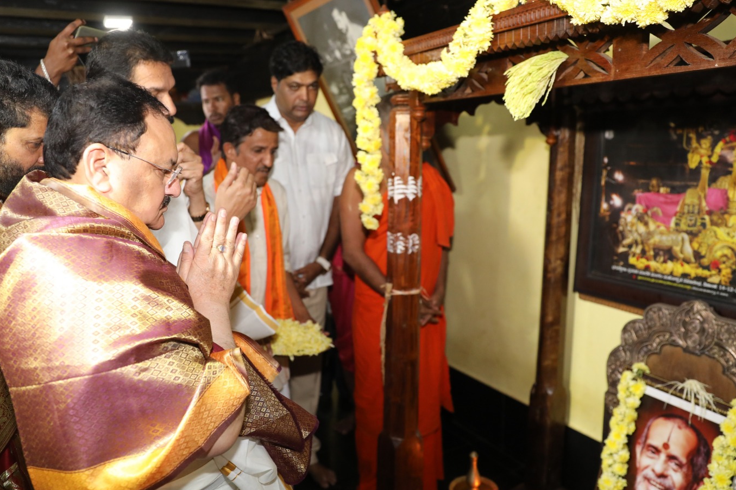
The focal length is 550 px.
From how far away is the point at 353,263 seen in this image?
11.0ft

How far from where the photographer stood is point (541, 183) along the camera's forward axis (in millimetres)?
3520

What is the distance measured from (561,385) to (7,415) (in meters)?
2.86

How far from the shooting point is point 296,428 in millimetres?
1743

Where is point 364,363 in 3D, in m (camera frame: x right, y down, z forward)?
(-0.02, 0.73, 3.40)

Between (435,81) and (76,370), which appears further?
(435,81)

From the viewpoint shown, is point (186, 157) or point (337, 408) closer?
point (186, 157)

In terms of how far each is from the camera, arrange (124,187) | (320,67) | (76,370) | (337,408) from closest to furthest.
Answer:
(76,370), (124,187), (320,67), (337,408)

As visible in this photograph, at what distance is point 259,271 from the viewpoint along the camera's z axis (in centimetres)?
309

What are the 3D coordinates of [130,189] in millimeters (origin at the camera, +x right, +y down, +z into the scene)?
(-646, -152, 1483)

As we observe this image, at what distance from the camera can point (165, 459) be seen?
124 cm

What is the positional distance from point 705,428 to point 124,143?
8.63ft

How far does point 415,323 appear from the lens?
277 cm

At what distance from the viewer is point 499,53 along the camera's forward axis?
84.3 inches

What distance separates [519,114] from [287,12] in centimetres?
289

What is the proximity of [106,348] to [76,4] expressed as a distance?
383cm

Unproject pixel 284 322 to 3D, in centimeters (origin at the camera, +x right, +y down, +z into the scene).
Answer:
(-48, 44, 312)

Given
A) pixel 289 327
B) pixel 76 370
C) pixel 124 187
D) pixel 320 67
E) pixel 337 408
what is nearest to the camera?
pixel 76 370

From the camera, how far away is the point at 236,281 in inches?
65.0

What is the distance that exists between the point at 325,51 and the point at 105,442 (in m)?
3.68

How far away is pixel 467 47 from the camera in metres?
2.11

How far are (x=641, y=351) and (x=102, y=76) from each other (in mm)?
2688

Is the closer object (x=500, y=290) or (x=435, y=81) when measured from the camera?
(x=435, y=81)
